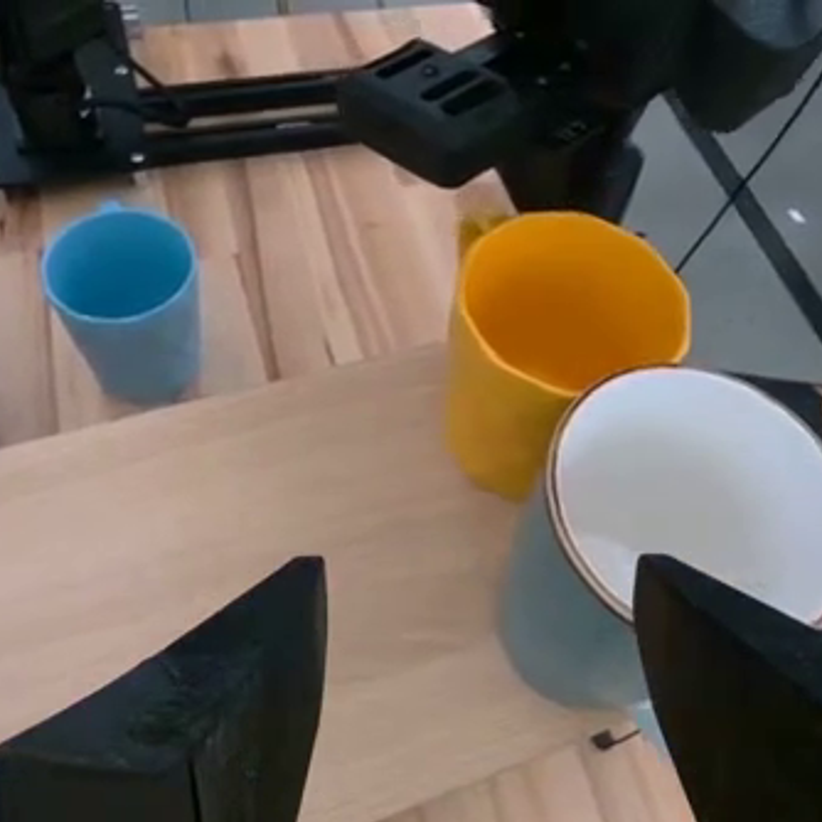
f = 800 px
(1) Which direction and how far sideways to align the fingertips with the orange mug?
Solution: Right 2.2 inches.
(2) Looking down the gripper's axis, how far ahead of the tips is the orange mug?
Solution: Approximately 9.3 inches.
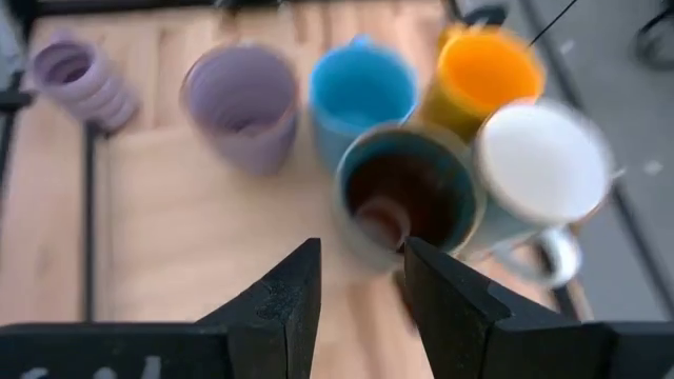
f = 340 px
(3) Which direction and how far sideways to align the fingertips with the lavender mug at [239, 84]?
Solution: Left 3.7 inches.
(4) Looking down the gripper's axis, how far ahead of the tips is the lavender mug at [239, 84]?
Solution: Approximately 8.4 inches.
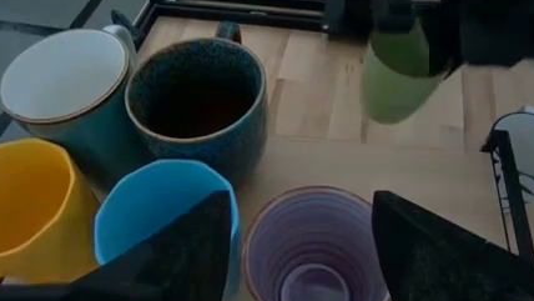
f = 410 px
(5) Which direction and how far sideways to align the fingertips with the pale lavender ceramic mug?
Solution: Right 0.9 inches.
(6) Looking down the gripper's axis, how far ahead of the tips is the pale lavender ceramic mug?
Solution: Approximately 5.5 inches.
